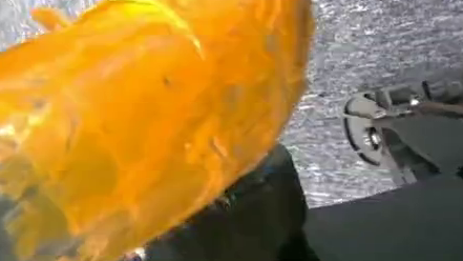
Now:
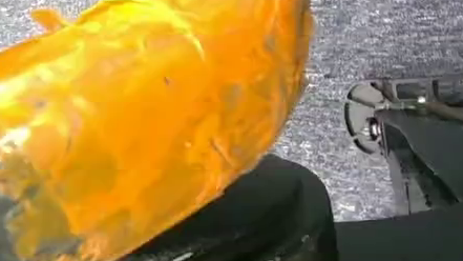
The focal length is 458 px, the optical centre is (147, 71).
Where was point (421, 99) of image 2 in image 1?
[414, 101]
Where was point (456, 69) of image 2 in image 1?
[442, 69]
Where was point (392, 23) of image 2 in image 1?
[374, 34]
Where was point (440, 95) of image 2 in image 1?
[432, 95]
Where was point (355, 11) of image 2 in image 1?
[337, 28]
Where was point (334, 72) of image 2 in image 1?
[327, 89]
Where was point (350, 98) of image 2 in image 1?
[347, 113]
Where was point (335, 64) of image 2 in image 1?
[327, 82]
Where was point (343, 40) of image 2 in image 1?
[331, 58]
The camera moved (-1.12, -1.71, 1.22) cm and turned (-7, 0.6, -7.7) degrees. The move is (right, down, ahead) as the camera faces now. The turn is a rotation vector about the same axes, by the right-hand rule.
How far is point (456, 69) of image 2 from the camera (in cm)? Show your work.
Match in image 1: (442, 69)
Lens distortion: small
Corrected for the turn = (442, 69) rotated by (7, -0.6, 7.7) degrees = (437, 52)
Disparity in x = 437 - 456 = -19 px
Pixels from centre = 437 - 147 = 290 px
Depth = (focal length × move right - pixels from centre × move ahead) / disparity = (458 × (-1.12) - 290 × 1.22) / (-19) = (-512.96 - 353.8) / (-19) = -866.76 / (-19) = 45.6 cm
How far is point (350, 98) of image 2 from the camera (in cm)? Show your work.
Match in image 1: (347, 113)
Lens distortion: small
Corrected for the turn = (347, 113) rotated by (7, -0.6, 7.7) degrees = (336, 83)
Disparity in y = 83 - 98 = -15 px
Pixels from centre = 83 - 71 = 12 px
Depth = (focal length × move down - pixels from centre × move ahead) / disparity = (458 × (-1.71) - 12 × 1.22) / (-15) = (-783.18 - 14.64) / (-15) = -797.82 / (-15) = 53.2 cm
